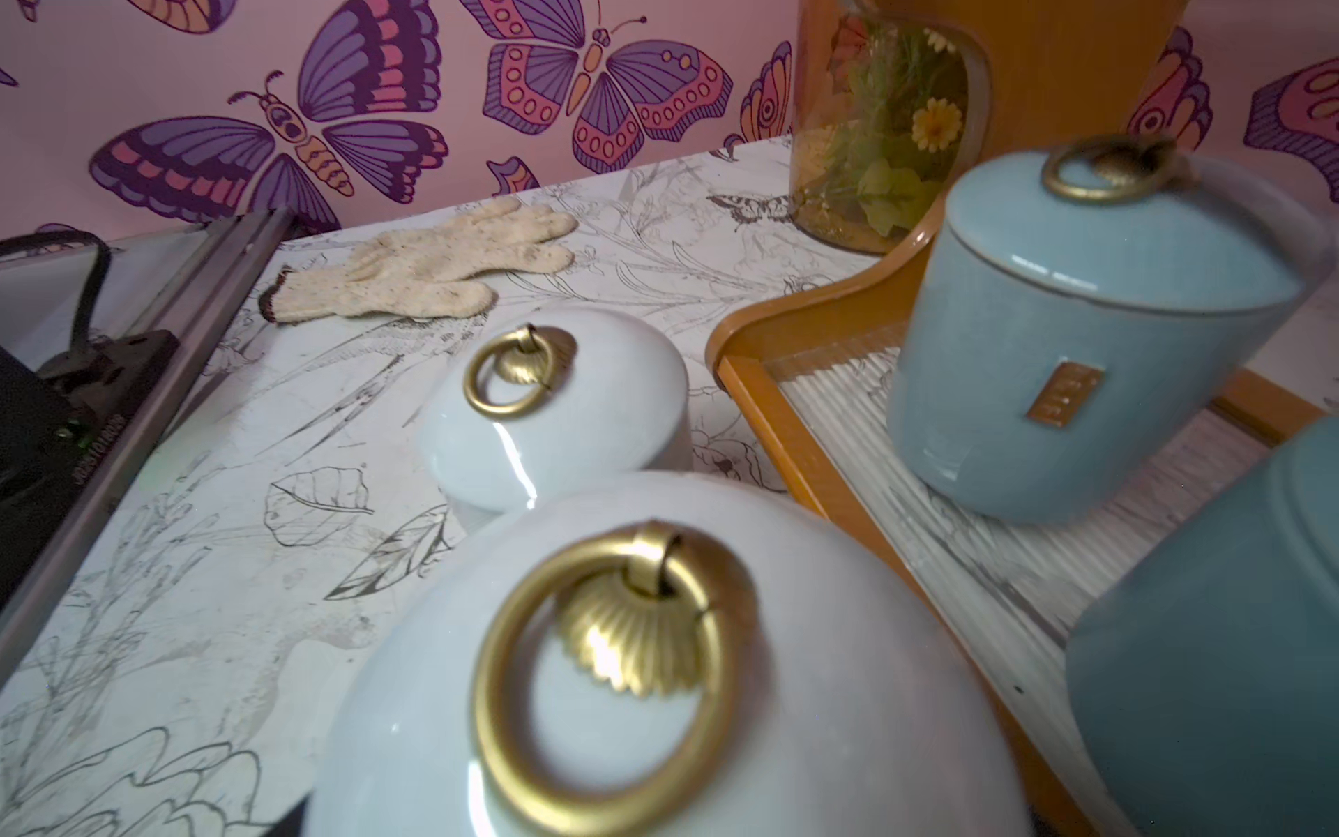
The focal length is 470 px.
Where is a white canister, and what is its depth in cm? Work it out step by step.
Pixel: (560, 405)
Edge pixels: (420, 445), (685, 369)
Size in the image = √((685 − 420)² + (445 − 369)²) = 276 px
True size ≈ 7.2 cm
Depth = focal length × true size ÷ size in the image = 470 × 7.2 ÷ 276 = 12.3 cm
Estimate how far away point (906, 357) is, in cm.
17.0
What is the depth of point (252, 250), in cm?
40.7
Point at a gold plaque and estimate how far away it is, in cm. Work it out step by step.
Pixel: (1076, 379)
Edge pixels: (1045, 424), (1085, 365)
Size in the image = √((1085 − 1045)² + (424 − 365)²) = 71 px
True size ≈ 1.8 cm
Depth = focal length × true size ÷ size in the image = 470 × 1.8 ÷ 71 = 11.9 cm
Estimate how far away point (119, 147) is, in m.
0.41
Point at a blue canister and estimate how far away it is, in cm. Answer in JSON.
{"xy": [1123, 263], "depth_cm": 10.7}
